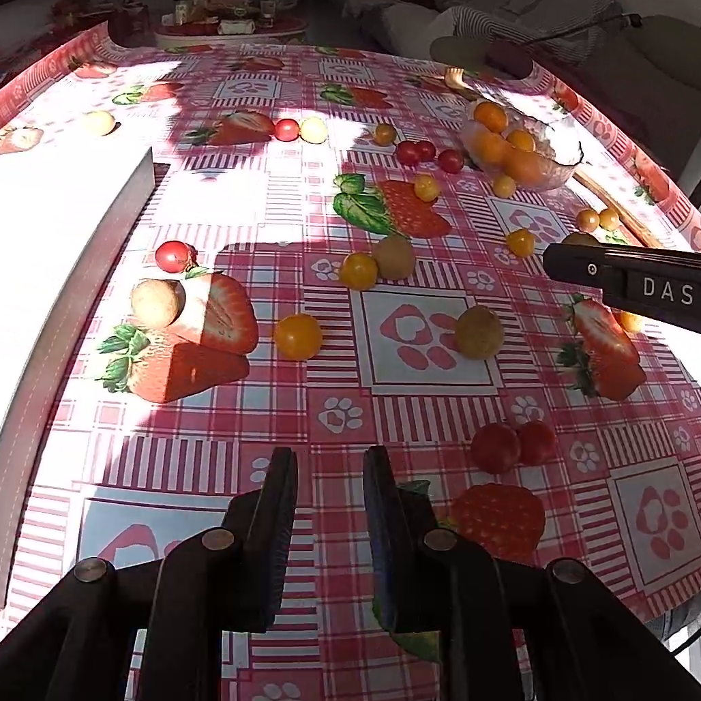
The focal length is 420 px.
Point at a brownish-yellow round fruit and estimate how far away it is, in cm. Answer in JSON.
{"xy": [479, 332], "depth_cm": 19.9}
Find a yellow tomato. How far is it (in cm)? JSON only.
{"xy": [297, 335], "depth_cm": 18.9}
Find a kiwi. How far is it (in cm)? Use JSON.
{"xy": [153, 301], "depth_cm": 18.6}
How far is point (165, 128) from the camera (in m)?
0.34
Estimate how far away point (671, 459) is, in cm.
18.7
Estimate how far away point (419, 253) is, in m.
0.26
